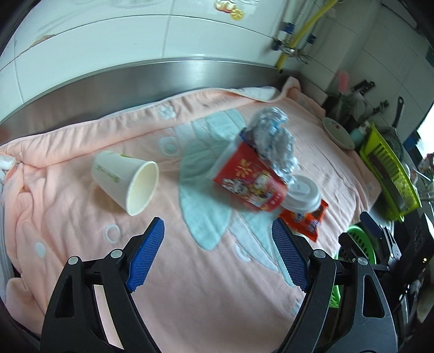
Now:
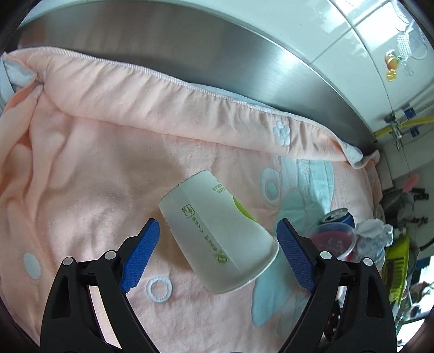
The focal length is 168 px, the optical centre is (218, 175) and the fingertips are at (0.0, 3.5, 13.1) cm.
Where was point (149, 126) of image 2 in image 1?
[83, 151]
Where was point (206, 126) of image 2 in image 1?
[110, 135]
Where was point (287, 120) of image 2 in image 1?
[168, 102]
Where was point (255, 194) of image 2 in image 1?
[157, 155]
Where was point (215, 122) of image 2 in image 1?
[115, 130]
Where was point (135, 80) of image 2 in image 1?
[68, 133]
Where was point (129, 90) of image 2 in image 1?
[67, 139]
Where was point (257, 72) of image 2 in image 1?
[136, 87]
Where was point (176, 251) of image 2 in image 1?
[114, 204]
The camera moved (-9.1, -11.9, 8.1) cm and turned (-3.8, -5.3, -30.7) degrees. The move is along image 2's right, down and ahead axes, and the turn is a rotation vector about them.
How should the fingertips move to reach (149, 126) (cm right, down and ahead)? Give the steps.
Match in image 1: (83, 151)
Lens distortion: too large to triangulate
Depth ~ 15.7 cm
Right of the camera ~ -7.0 cm
Down from the camera ~ -5.0 cm
Offset = (right, down, depth) - fingertips = (-7.0, -5.0, 15.7) - (0.0, 3.5, 13.1) = (-7.0, -8.5, 2.6) cm
Would the fingertips close on that exact spot? no
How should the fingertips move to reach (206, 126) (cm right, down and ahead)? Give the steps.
Match in image 1: (110, 135)
Lens distortion: too large to triangulate
Depth ~ 17.8 cm
Right of the camera ~ -1.3 cm
Down from the camera ~ -5.4 cm
Offset = (right, down, depth) - fingertips = (-1.3, -5.4, 17.8) - (0.0, 3.5, 13.1) = (-1.3, -8.9, 4.7) cm
Would the fingertips close on that exact spot? no
